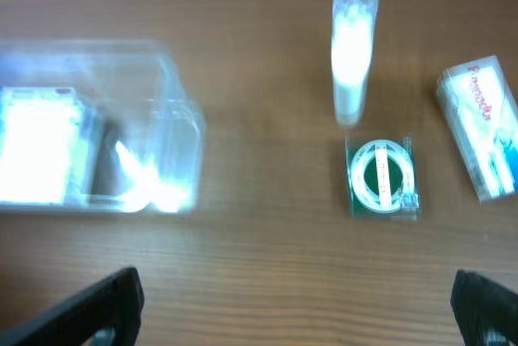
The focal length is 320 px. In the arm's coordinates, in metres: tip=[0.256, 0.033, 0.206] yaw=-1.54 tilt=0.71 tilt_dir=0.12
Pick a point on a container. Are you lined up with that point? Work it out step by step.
Container: at (96, 120)
Where the gripper would land if lowered vertically: (323, 266)
Gap right in the image ≈ -0.246 m
Gap up in the image ≈ 0.149 m
Image right, in the arm's axes = (cos(yaw), sin(yaw)) = (cos(-1.54), sin(-1.54)) = (0.031, -1.000)
Image up, in the arm's axes = (-sin(yaw), cos(yaw)) = (1.000, 0.031)
Move = gap right · image right + gap up · image up = -0.246 · (0.031, -1.000) + 0.149 · (1.000, 0.031) = (0.141, 0.251) m
Goal = tip + move = (0.256, 0.033) + (0.141, 0.251) = (0.397, 0.284) m
Length of the move = √(0.141² + 0.251²) = 0.288 m
Lined up (within 0.02 m)? 0.288 ≥ 0.02, so no
